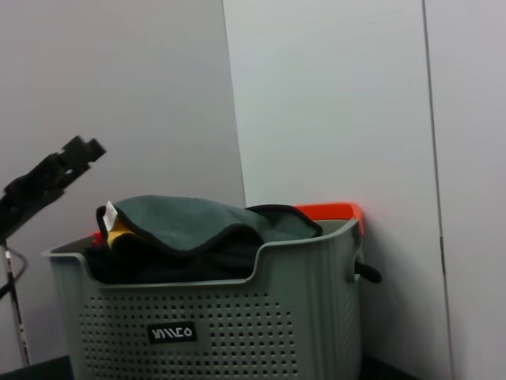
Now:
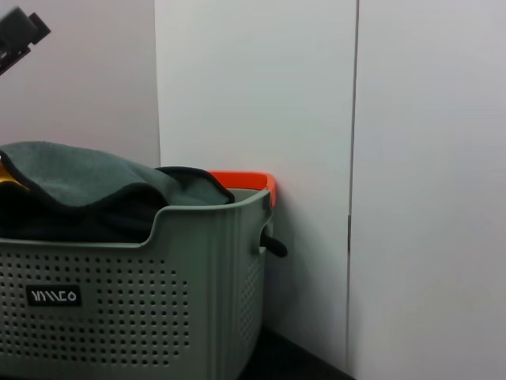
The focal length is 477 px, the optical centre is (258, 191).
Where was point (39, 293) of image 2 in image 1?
[158, 331]
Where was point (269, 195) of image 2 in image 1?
[357, 223]
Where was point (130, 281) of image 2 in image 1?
[239, 314]
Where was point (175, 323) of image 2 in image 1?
[282, 352]
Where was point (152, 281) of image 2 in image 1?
[258, 313]
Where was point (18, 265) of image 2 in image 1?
[139, 307]
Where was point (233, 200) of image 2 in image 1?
[321, 231]
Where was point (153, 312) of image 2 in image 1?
[262, 342]
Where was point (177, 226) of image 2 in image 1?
[277, 261]
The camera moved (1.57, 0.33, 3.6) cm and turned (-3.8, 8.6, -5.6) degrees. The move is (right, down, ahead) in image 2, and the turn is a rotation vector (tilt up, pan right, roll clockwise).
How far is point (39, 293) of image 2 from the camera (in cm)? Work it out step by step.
In image 1: (158, 331)
Lens distortion: small
Without the rotation = (158, 331) rotated by (3.8, -8.6, 5.6) degrees = (70, 289)
Disparity in x = 70 - 39 = 31 px
Pixels from centre = 70 - 258 = -188 px
Depth = (focal length * move right - pixels from centre * move ahead) / disparity = (477 * 1.57 - (-188) * 3.6) / 31 = (748.89 - (-676.8)) / 31 = 1425.69 / 31 = 46.0 cm
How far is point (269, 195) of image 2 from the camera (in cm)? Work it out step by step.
In image 1: (357, 223)
Lens distortion: small
Without the rotation = (357, 223) rotated by (3.8, -8.6, 5.6) degrees = (282, 197)
Disparity in x = 282 - 269 = 13 px
Pixels from centre = 282 - 258 = 24 px
Depth = (focal length * move right - pixels from centre * move ahead) / disparity = (477 * 1.57 - 24 * 3.6) / 13 = (748.89 - 86.4) / 13 = 662.49 / 13 = 51.0 cm
